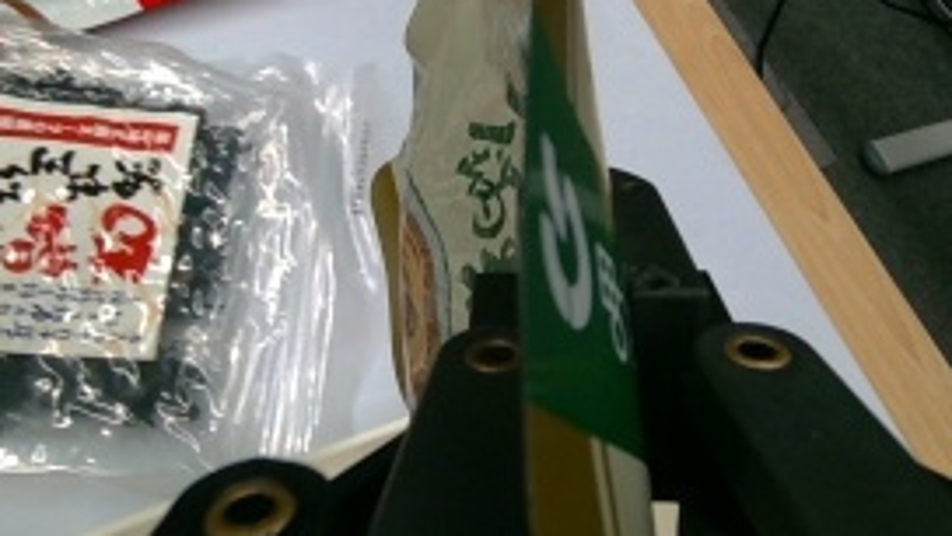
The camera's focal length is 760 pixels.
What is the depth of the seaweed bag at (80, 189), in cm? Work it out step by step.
Actual size ≈ 17.4 cm
Endpoints: (80, 36), (80, 471)
Size in the image = 471 - 36 = 435 px
Distance = focal length · actual size / size in the image = 760 · 17.4 / 435 = 30.4 cm
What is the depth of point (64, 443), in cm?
25.9
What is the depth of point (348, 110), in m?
0.342
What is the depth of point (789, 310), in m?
0.394
